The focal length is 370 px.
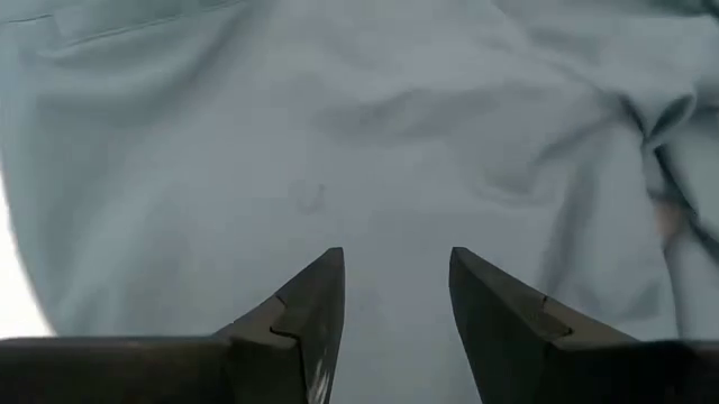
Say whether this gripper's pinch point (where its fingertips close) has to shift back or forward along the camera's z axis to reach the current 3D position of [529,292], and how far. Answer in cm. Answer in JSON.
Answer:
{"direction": "back", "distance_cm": 3.5}

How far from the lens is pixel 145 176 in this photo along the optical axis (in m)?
0.20

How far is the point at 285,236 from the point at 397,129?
0.09 metres

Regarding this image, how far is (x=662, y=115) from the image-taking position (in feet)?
0.77

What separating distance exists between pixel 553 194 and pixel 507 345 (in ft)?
0.57

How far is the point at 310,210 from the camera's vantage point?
0.664ft

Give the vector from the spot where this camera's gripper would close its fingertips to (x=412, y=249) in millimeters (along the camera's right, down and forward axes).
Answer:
(16, 7, 92)

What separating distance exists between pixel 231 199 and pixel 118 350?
17.5 centimetres

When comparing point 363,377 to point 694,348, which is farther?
point 363,377

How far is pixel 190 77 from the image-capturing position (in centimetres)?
21.9

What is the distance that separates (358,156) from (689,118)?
0.22 m

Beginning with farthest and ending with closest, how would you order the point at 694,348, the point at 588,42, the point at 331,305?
1. the point at 588,42
2. the point at 331,305
3. the point at 694,348

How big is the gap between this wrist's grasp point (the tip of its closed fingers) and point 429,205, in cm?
10.4

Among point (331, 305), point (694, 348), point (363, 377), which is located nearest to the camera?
point (694, 348)

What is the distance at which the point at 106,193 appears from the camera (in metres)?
0.20

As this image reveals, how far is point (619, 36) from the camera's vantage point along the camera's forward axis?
10.08 inches

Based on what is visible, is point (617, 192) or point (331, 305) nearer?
point (331, 305)

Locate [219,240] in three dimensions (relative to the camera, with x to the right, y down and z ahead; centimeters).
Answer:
(-7.8, 2.0, 19.3)

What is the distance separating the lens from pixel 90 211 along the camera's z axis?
193 millimetres

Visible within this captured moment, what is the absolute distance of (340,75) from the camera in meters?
0.23

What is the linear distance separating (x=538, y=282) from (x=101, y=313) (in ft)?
0.75

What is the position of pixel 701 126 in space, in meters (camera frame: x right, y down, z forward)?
(0.224, -0.052, 0.237)

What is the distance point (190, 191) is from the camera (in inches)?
7.84

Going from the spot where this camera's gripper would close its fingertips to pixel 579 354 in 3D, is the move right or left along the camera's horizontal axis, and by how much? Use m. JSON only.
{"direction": "right", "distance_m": 0.020}

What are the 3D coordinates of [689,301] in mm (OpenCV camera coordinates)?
(186, 56, 204)

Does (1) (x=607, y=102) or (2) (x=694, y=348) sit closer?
(2) (x=694, y=348)

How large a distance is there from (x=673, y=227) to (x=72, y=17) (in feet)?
1.29
